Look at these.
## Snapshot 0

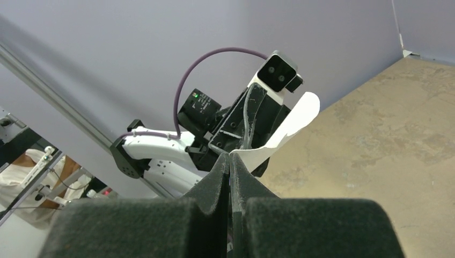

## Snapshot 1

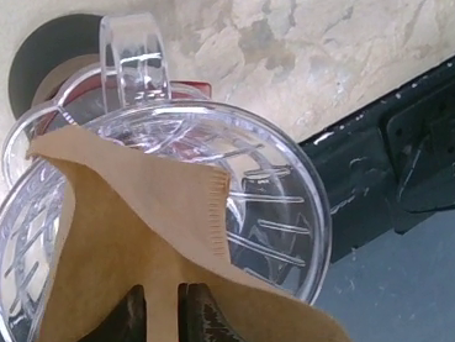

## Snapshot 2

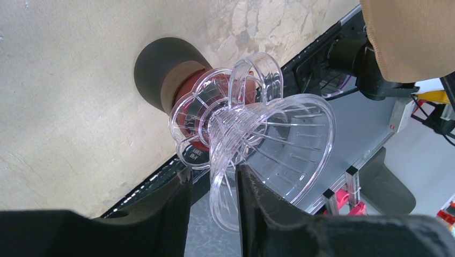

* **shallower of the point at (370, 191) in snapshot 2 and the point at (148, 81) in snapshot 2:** the point at (148, 81) in snapshot 2
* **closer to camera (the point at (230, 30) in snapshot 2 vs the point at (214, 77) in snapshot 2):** the point at (214, 77) in snapshot 2
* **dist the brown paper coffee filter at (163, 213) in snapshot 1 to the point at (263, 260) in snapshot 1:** 0.061 m
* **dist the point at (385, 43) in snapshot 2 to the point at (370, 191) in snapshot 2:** 2.504 m
